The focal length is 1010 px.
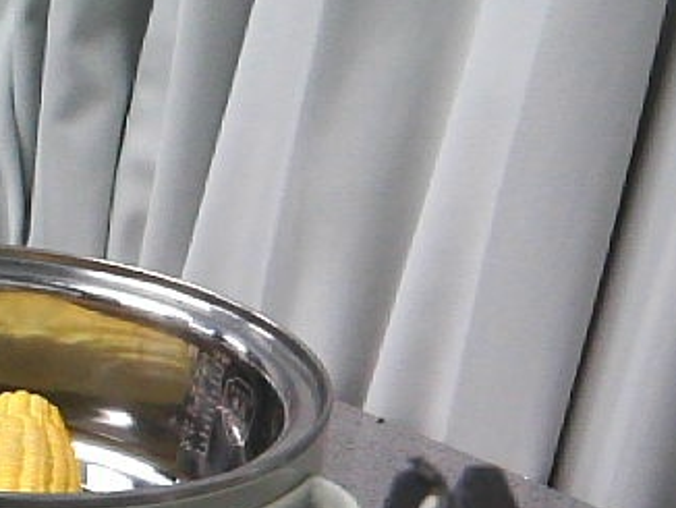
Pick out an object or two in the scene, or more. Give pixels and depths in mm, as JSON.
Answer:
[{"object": "corn", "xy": [17, 444], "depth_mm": 411}]

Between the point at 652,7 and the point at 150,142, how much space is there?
0.42m

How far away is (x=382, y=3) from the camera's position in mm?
727

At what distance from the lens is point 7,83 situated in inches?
35.98

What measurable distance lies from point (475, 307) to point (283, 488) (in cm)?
35.1

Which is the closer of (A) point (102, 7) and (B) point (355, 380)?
(B) point (355, 380)

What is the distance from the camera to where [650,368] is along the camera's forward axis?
0.65m

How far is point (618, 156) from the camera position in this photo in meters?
0.65

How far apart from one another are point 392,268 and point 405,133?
4.01 inches

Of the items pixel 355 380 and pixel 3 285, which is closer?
pixel 3 285

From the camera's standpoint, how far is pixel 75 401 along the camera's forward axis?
51.7cm

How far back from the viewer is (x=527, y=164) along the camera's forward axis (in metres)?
0.65

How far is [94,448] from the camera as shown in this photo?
1.678ft

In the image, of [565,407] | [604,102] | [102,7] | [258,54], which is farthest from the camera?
[102,7]

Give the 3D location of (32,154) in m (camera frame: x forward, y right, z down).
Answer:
(0.925, -0.264, -0.086)

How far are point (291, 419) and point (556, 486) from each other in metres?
0.36

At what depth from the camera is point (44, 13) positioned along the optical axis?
88.9cm

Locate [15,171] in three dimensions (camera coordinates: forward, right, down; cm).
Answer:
(91.7, -27.5, -7.1)
